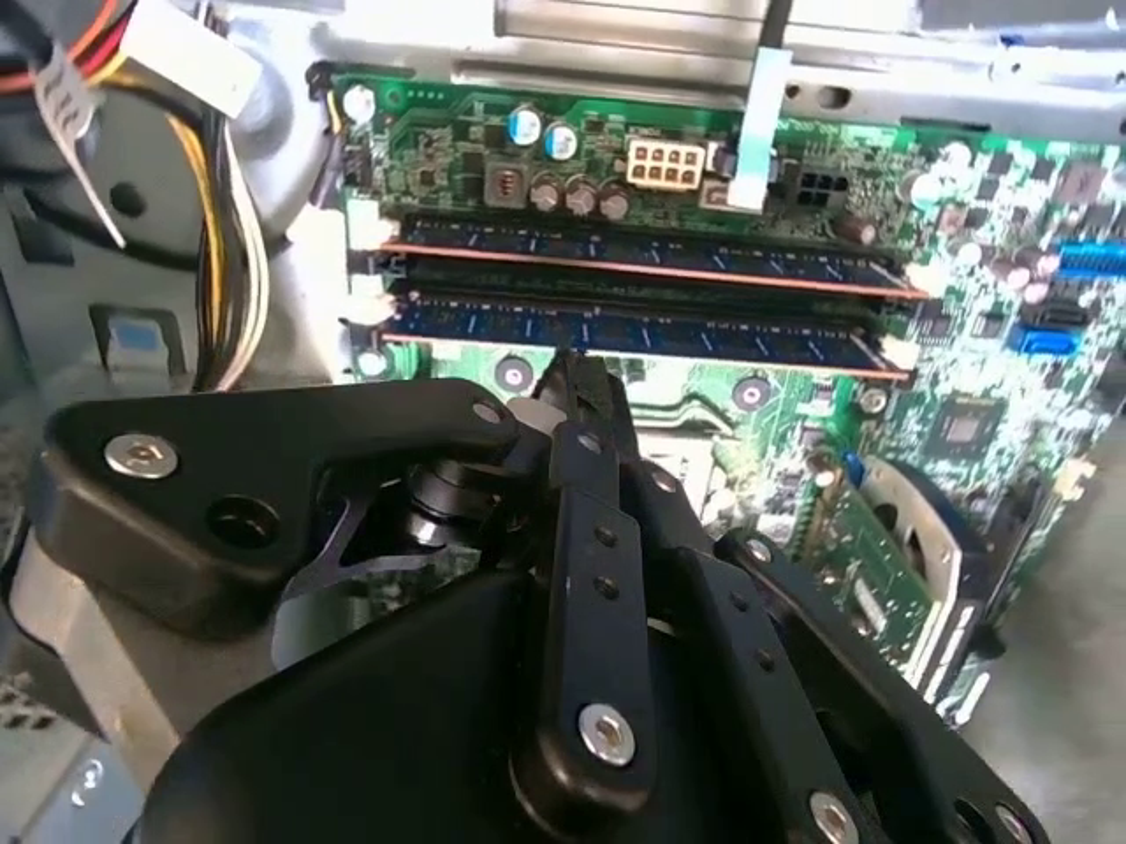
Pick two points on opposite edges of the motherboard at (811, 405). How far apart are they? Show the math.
Physical size ≈ 24.2 cm
Opposite edges: (353, 363), (1101, 432)
Apparent size = sqrt((1101 - 353)^2 + (432 - 363)^2) = 751 px
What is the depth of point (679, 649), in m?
0.088
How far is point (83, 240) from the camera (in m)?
0.206
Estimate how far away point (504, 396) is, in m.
0.219
